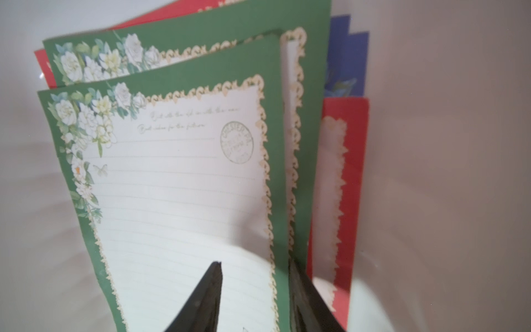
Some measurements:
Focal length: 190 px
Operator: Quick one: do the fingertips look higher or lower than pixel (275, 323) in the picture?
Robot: higher
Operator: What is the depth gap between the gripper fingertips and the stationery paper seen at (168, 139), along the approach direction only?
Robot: 0.035 metres
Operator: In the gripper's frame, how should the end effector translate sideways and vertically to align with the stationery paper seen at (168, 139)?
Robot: left 0.049 metres; up 0.054 metres
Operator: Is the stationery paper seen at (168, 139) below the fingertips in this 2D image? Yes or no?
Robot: no
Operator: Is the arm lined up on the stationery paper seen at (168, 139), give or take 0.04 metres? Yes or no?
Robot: no
